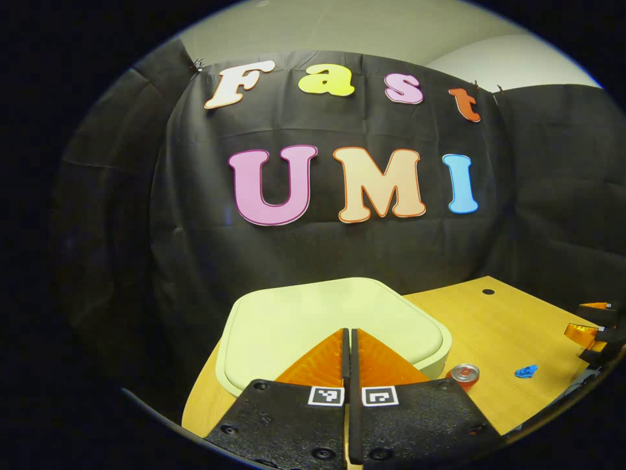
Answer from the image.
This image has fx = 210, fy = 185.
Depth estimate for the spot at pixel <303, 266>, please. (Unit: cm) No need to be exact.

The spot at pixel <303, 266> has a depth from the camera of 72 centimetres.

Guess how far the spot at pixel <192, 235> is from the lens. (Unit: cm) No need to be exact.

From where the picture was taken, the spot at pixel <192, 235> is about 69 centimetres away.

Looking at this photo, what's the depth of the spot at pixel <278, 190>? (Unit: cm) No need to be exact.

In this image, the depth of the spot at pixel <278, 190> is roughly 67 centimetres.

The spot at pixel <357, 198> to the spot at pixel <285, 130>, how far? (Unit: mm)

The actual distance between the spot at pixel <357, 198> and the spot at pixel <285, 130> is close to 376 millimetres.

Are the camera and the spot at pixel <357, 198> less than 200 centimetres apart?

yes

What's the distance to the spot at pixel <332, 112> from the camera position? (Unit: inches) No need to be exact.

The spot at pixel <332, 112> lies at roughly 25 inches from the camera.

